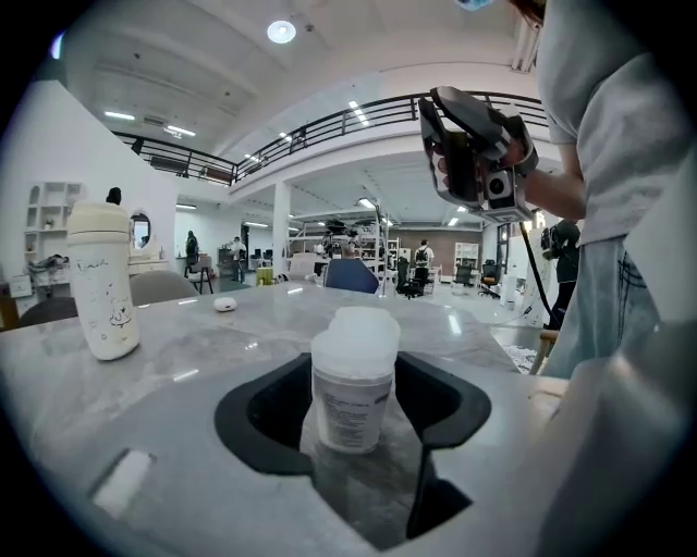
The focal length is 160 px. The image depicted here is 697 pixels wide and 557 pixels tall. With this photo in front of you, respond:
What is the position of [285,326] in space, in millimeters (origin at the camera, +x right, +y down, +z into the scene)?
(-110, 89, 259)

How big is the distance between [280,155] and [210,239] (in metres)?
3.321

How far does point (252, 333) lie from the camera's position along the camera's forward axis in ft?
0.735

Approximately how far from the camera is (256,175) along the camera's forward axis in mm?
3141

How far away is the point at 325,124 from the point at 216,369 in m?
4.103

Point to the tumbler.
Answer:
(100, 282)

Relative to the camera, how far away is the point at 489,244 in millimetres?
4884

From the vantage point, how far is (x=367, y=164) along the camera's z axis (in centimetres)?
236.9

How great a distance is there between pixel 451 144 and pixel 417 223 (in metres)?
6.289

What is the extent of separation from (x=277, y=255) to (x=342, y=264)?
2.471m

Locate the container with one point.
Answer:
(352,386)

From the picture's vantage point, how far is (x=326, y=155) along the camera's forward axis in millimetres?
2461

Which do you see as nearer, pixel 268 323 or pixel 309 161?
pixel 268 323

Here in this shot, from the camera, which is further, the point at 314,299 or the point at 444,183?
the point at 314,299

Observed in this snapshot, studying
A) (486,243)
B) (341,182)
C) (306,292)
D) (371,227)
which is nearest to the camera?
(306,292)

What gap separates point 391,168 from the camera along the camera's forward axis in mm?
2845

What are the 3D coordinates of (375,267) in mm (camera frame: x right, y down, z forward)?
(354, -104, 2437)

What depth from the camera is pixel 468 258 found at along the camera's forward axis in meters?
5.277

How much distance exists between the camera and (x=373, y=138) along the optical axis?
2046 mm
